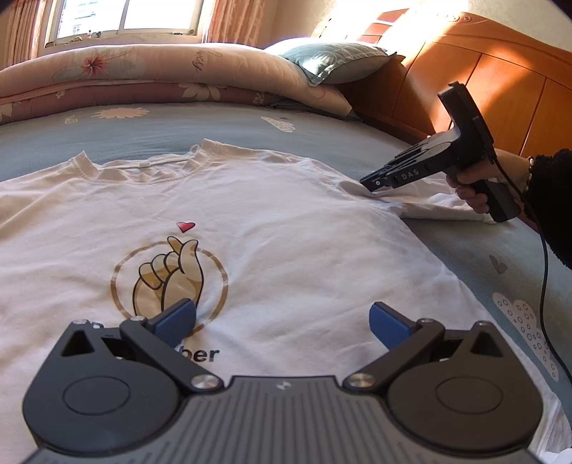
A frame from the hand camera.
Camera distance of point (x=162, y=130)? Spell it out. forty-one centimetres
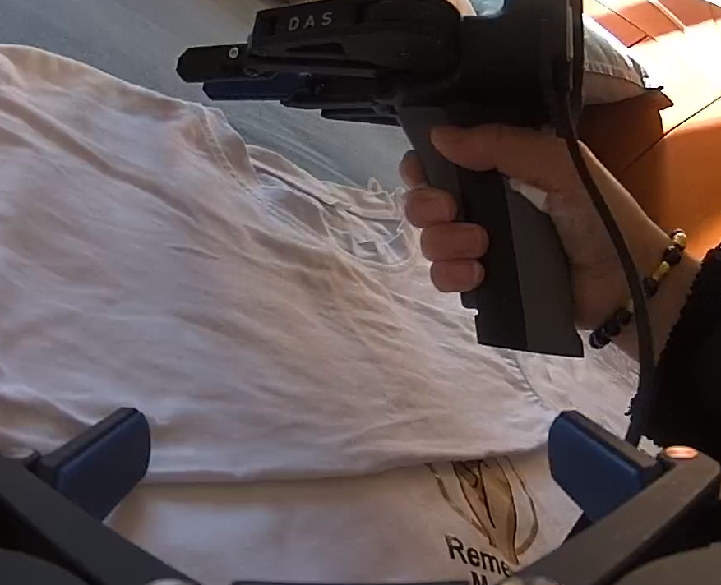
Camera distance of point (x=655, y=75)? Spell it out. one hundred seventeen centimetres
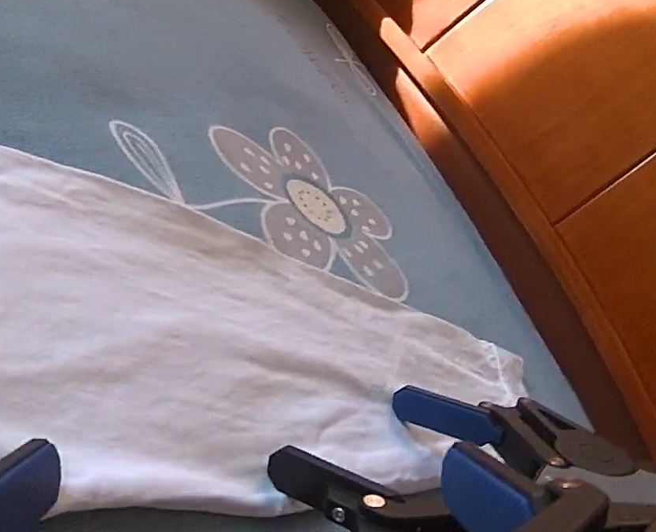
Camera distance of point (x=511, y=119)? Spell it out. sixty-three centimetres
